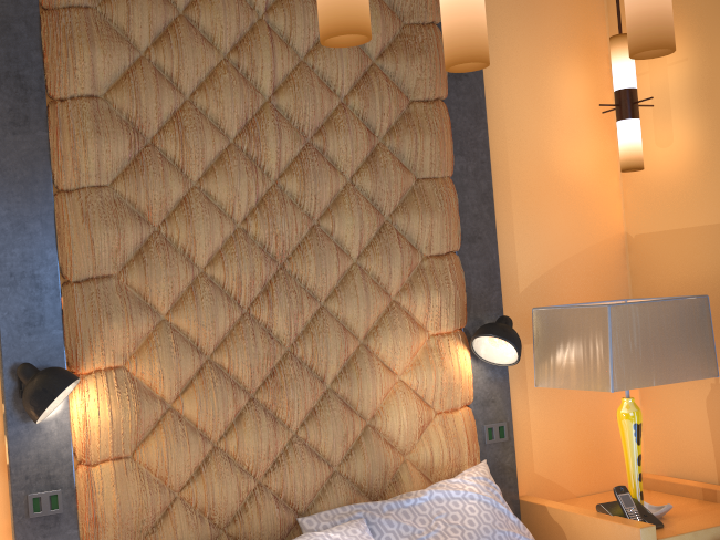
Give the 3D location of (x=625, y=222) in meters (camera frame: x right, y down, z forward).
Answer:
(1.13, -0.20, 4.25)

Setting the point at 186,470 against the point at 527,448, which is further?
the point at 527,448

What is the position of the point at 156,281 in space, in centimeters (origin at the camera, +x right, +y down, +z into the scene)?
(-67, 4, 317)

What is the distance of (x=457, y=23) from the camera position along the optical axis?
1894 millimetres

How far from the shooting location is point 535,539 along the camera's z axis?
3774 mm

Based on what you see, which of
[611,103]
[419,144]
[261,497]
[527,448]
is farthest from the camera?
[611,103]

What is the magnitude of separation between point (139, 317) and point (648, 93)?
90.1 inches

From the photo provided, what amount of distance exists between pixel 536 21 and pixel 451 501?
6.53 ft

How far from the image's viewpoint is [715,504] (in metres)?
3.77

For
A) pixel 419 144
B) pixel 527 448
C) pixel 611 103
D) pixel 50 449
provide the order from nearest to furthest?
pixel 50 449 < pixel 419 144 < pixel 527 448 < pixel 611 103

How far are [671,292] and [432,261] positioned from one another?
1.05m

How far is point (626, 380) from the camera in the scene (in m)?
3.39

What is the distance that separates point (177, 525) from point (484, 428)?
4.13 feet

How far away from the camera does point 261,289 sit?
3384 millimetres

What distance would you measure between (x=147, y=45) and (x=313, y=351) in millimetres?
1180

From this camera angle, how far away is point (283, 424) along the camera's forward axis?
339 cm

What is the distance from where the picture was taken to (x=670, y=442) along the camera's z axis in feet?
13.4

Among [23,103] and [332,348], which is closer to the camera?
[23,103]

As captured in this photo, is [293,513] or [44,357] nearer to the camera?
[44,357]

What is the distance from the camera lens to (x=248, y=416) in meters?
3.31

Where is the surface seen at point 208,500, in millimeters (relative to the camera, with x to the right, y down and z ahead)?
(-502, 764, 3214)

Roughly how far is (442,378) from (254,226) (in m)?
0.92

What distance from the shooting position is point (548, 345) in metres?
3.65
